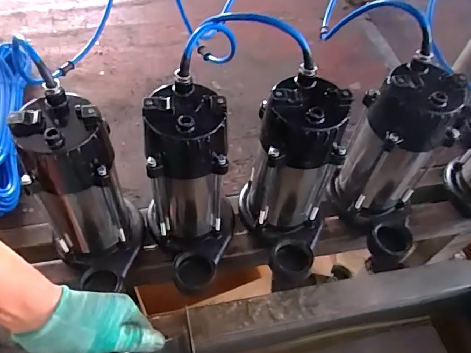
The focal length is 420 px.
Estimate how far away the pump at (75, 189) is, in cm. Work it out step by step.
Opposite edges: (45, 87), (121, 291)
Physical span: about 26.1 cm
Span in pixels = sqrt((121 - 45)^2 + (291 - 87)^2) = 218 px
Distance = focal length * physical span / span in pixels = 420 * 26.1 / 218 = 50.3 cm
